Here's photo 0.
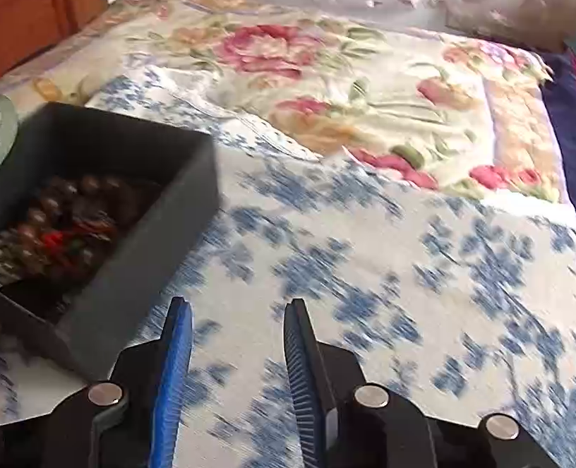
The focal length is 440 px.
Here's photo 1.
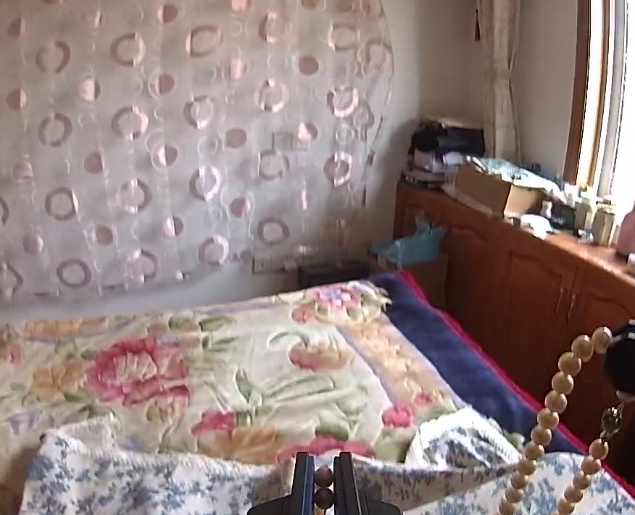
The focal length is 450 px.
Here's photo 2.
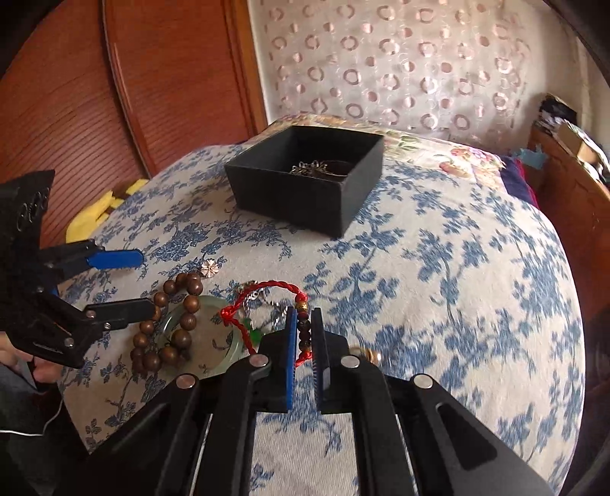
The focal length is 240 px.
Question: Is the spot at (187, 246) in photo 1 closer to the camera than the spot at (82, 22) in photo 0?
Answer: no

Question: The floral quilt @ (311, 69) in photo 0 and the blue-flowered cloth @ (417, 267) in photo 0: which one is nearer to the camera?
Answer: the blue-flowered cloth

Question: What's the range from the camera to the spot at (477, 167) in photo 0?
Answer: 73.9 cm

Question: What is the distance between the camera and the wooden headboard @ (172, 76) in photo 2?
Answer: 66.2 cm

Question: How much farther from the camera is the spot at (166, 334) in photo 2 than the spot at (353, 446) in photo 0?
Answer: 8.1 cm

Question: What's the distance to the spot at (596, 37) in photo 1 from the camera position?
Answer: 151.7 cm

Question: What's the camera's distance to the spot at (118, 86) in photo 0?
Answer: 77.5 cm

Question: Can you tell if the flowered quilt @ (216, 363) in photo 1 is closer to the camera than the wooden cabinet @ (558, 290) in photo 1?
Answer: yes

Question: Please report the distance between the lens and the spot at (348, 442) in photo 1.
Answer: 80.9 cm

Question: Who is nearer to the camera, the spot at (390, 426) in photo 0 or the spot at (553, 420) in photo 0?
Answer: the spot at (390, 426) in photo 0

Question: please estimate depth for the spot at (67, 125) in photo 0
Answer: 24.5 cm

